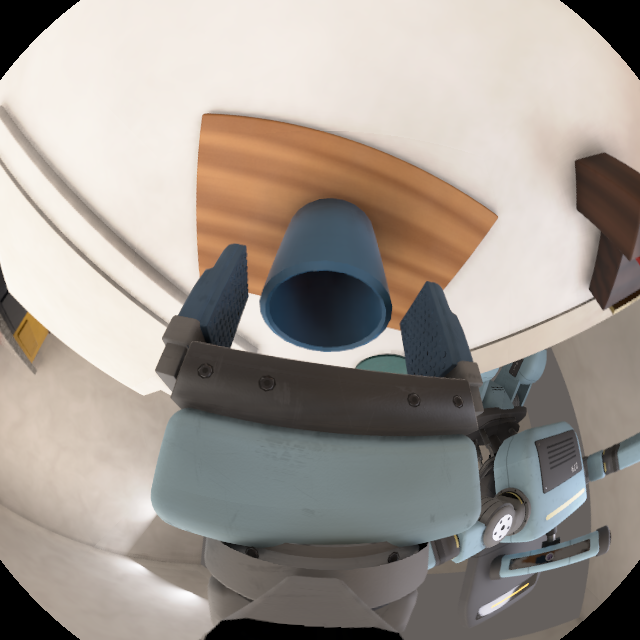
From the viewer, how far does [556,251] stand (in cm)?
17.6

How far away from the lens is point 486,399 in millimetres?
693

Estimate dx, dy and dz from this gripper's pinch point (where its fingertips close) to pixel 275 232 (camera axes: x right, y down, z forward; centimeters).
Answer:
(-4.6, -5.9, 7.0)

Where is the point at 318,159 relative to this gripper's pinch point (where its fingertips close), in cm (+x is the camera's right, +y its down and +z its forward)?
(-0.8, -9.9, 1.9)

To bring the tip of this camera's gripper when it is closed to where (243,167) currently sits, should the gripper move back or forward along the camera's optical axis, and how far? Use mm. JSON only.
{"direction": "forward", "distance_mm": 24}

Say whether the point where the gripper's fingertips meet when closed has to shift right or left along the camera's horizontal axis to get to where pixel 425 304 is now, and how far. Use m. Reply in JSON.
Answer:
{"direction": "right", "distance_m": 0.048}

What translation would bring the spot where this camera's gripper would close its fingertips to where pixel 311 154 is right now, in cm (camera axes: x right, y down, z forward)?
(-1.3, -10.2, 1.6)

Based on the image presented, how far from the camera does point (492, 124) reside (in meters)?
0.107

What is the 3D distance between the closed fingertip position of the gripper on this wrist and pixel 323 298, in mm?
69

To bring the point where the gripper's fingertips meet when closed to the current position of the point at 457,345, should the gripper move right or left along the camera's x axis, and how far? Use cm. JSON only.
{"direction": "right", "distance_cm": 5.2}

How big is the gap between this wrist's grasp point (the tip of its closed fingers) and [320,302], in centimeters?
6.6

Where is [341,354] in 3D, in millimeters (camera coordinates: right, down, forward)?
(32, 52, 356)

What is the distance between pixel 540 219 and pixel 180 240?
1.231 ft

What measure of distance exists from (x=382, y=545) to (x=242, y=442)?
43 millimetres

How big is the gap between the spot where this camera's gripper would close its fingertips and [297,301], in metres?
0.060

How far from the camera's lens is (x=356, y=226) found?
5.80 inches

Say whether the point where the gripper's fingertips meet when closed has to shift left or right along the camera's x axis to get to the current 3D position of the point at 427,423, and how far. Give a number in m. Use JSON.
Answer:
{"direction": "right", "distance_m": 0.024}

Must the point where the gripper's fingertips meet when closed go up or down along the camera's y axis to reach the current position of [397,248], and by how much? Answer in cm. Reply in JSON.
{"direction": "up", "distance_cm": 4.7}

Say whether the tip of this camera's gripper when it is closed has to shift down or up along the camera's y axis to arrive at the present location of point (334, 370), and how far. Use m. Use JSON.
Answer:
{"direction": "down", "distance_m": 0.032}

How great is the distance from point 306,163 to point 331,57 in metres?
0.087
